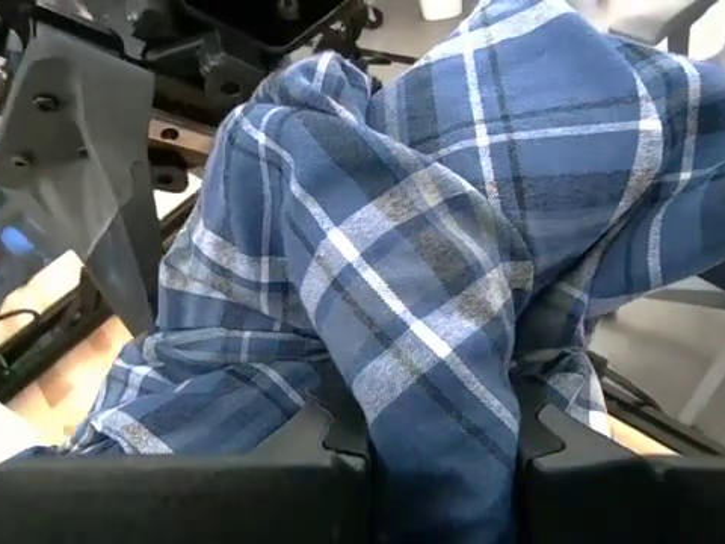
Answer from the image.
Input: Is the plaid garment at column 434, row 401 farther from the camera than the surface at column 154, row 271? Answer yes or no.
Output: No
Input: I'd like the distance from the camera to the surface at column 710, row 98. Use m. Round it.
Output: Maybe 0.08 metres.
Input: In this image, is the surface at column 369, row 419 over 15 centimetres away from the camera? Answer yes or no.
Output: No
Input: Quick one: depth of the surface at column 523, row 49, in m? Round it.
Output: It's roughly 0.08 metres from the lens.
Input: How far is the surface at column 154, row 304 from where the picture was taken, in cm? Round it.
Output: 14 centimetres or so.
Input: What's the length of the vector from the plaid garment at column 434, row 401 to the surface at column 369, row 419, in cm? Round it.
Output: Straight line: 1 centimetre.
